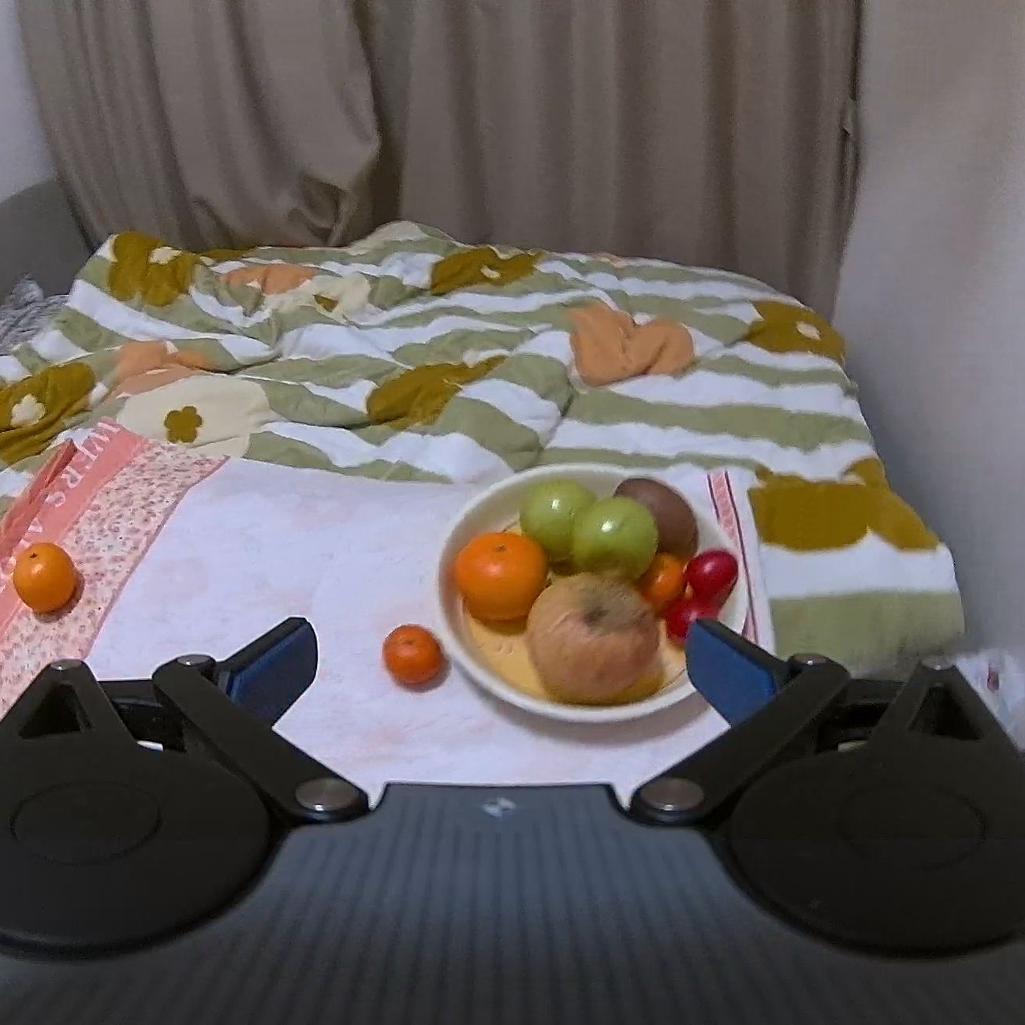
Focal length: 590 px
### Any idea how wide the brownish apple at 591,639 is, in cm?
7.2 centimetres.

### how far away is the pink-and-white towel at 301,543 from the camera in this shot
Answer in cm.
42.9 centimetres.

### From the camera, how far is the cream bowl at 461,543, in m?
0.394 metres.

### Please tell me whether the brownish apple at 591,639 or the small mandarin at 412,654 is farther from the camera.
The small mandarin.

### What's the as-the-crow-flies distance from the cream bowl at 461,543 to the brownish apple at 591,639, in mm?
134 millimetres.

